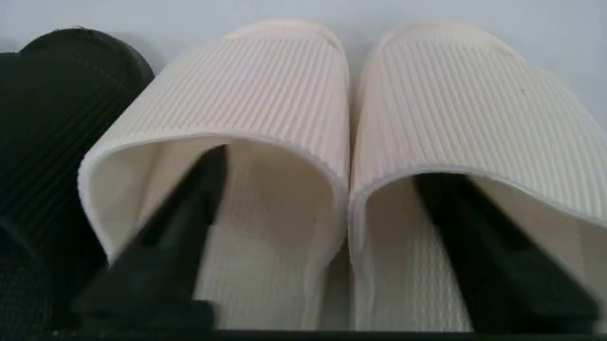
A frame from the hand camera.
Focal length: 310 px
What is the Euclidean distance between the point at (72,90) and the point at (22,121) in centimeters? about 2.8 cm
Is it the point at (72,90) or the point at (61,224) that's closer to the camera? the point at (61,224)
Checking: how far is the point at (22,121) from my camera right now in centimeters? about 11.2 cm
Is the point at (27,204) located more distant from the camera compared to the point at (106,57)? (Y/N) N
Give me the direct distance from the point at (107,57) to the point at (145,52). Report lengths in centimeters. about 2.2 cm
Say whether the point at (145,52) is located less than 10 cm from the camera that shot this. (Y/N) N
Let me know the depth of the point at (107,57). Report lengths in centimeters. about 16.6 cm
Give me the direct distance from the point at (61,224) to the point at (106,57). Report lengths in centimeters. about 10.2 cm
